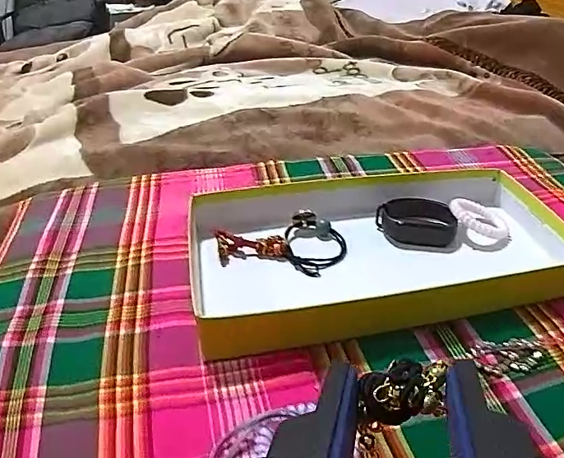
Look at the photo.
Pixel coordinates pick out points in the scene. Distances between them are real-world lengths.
### Straight-line distance, the point at (474,42) to the point at (415,204)?
~80.2 cm.

### Identify whichever of the point at (474,42) and the point at (52,50) lies farther from the camera.
The point at (52,50).

### Compute the norm of the vector from the point at (359,305) to the point at (343,191).
~15.3 cm.

### What is the depth value of the point at (359,305)?
~28.9 cm.

### The point at (143,377) is how far from the camera?
~28.3 cm.

